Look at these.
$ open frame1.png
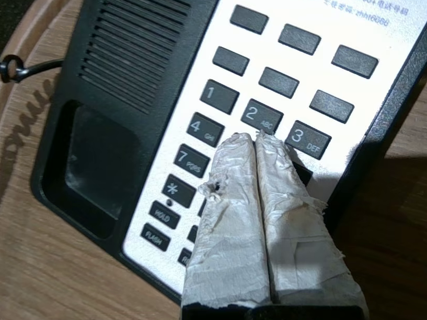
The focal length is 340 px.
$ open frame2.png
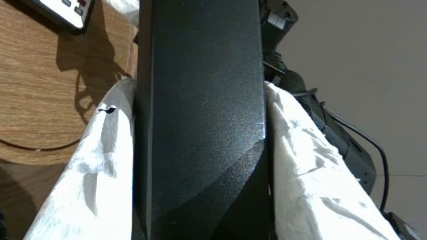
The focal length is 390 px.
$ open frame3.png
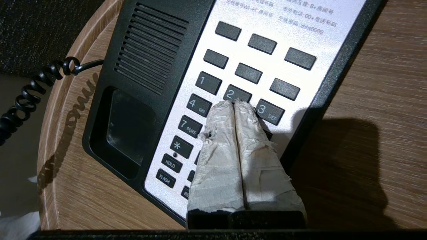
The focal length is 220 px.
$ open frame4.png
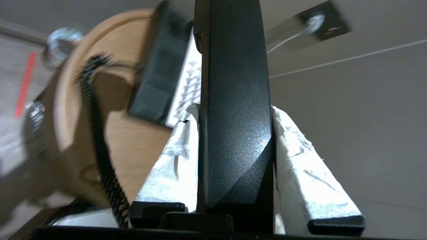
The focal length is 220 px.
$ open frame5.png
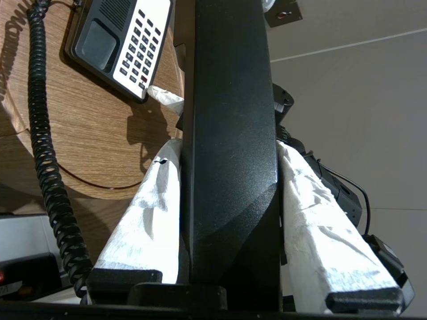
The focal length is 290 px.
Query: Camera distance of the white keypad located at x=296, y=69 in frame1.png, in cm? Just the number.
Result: 12.8
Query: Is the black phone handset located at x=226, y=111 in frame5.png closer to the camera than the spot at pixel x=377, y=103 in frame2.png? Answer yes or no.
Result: yes
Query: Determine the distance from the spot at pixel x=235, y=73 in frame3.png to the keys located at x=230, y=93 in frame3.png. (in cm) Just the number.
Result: 1.2
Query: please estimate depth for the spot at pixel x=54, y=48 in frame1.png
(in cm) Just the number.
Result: 20.6
